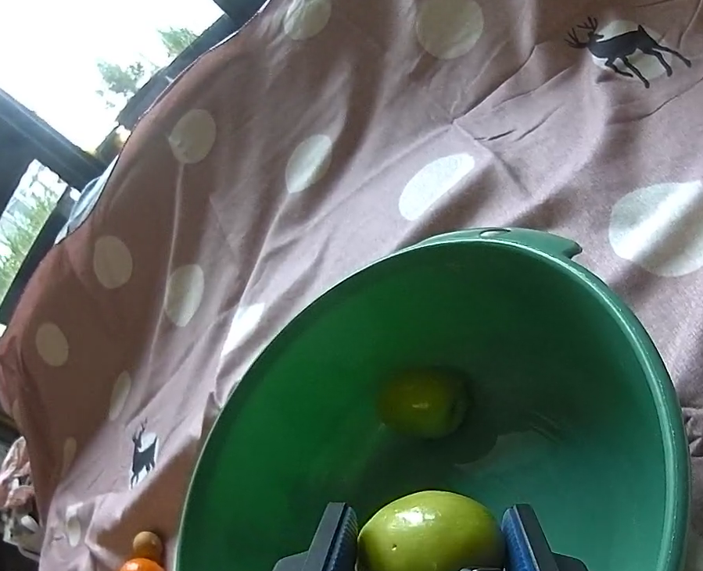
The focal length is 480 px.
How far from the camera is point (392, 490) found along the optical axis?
218mm

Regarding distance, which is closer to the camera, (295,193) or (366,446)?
(366,446)

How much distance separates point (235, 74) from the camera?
0.54 m

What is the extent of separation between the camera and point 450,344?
0.21 metres

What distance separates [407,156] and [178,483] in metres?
0.33

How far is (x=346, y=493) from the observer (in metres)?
0.23

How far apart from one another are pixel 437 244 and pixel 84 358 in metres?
0.64

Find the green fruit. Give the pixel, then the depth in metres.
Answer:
(426, 538), 0.097 metres

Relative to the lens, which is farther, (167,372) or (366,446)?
(167,372)

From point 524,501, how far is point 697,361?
0.09 m

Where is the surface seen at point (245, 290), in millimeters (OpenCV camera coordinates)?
(-104, 2, 467)

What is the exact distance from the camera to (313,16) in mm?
482

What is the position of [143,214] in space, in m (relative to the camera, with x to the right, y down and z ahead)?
(-0.267, -0.101, 0.578)

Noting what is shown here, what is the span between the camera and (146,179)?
1.875 feet

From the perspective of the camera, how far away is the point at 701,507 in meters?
0.12

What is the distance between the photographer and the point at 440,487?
0.20m

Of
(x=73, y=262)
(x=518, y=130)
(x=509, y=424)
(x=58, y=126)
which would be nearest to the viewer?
(x=509, y=424)

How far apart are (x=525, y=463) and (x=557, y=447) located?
16mm
